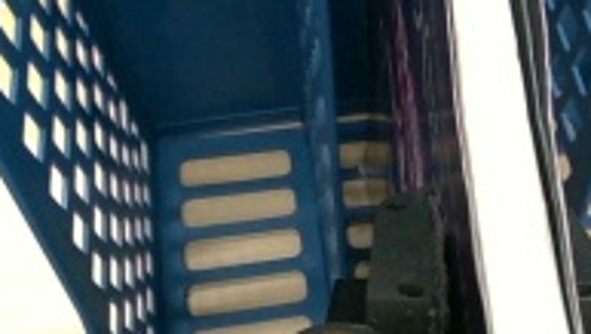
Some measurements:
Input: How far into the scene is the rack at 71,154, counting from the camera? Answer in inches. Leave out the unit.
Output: 9.1
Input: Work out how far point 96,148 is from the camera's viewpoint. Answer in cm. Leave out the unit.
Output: 26.2
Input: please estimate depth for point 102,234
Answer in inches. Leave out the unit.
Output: 10.0
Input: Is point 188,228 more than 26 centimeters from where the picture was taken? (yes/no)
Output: yes
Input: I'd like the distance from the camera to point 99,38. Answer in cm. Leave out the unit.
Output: 29.3
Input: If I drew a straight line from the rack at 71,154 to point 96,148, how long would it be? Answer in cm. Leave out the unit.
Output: 3.1
